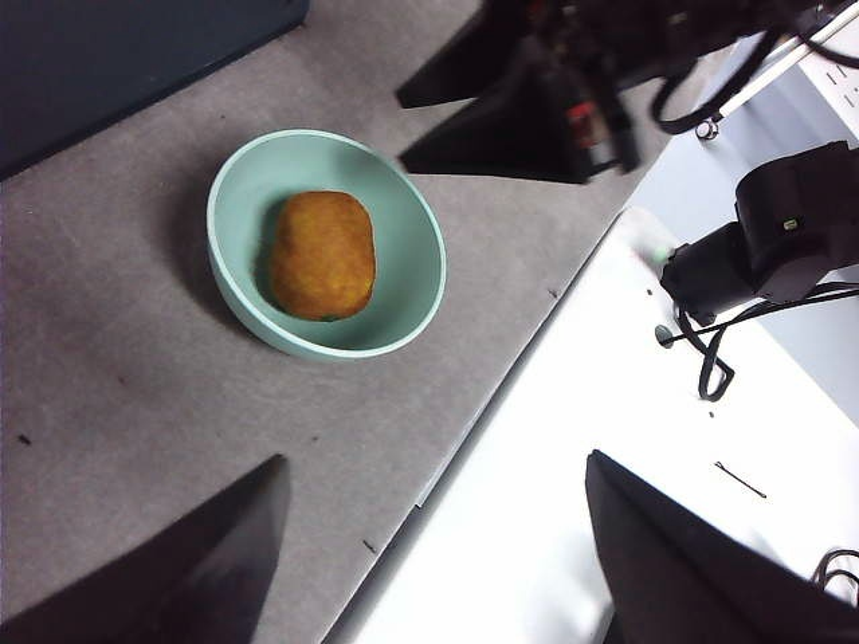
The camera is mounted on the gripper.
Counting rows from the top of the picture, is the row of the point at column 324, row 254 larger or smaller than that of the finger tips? smaller
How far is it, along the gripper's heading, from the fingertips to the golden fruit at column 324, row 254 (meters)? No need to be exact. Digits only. 0.19
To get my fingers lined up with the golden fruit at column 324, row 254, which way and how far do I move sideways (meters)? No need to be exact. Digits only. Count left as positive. 0.06
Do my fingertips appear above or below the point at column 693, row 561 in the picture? above
